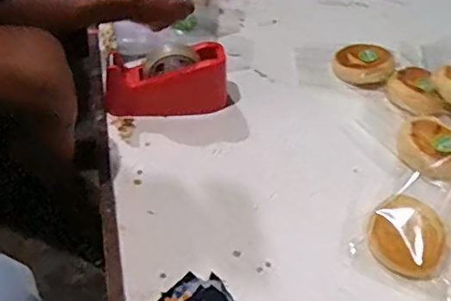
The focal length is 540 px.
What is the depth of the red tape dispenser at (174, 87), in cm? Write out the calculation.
Edge pixels: (104, 83), (226, 75)
Real size ≈ 20.1 cm
Apparent size = √((226 − 104)² + (83 − 75)²) = 122 px
Distance = focal length × real size ÷ apparent size = 540 × 20.1 ÷ 122 = 89.0 cm
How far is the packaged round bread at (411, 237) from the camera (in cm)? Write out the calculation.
Edge pixels: (406, 196), (407, 279)
Real size ≈ 11.0 cm
Apparent size = √((407 − 406)² + (279 − 196)²) = 83 px
Distance = focal length × real size ÷ apparent size = 540 × 11.0 ÷ 83 = 71.6 cm
